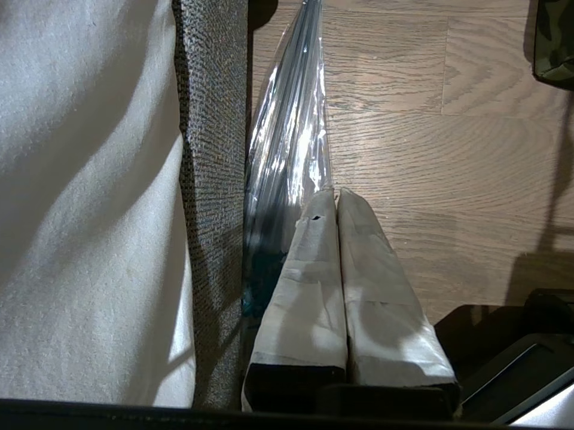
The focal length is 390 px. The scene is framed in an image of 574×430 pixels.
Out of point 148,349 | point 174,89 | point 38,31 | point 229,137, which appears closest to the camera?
point 38,31

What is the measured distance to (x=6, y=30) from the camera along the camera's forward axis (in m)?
0.10

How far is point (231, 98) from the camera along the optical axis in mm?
346

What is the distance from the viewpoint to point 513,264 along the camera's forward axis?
0.54 meters

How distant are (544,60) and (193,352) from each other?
0.55m

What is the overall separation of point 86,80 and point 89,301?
0.244ft

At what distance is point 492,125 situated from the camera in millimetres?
526

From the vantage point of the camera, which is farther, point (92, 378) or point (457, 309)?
point (457, 309)

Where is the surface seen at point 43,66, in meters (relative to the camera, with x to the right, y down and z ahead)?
(-0.068, -0.042, 0.110)

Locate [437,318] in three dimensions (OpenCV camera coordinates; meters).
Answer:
(0.222, 0.152, 0.556)

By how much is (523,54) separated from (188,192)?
0.51m

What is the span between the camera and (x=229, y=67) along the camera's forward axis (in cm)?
32.9

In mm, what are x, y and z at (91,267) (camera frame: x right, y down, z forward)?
(-68, 18, 137)

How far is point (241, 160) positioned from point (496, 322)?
0.44 meters

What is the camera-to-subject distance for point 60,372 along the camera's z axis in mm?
115

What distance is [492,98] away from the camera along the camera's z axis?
523 mm

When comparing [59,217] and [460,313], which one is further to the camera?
[460,313]

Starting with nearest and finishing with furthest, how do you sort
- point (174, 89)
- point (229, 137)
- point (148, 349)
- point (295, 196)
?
point (148, 349)
point (174, 89)
point (229, 137)
point (295, 196)

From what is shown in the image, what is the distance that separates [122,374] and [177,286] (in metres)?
0.07

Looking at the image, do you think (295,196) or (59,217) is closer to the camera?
(59,217)

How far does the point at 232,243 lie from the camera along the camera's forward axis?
1.213ft

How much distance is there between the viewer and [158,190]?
0.19m

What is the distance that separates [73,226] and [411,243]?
48.7 centimetres
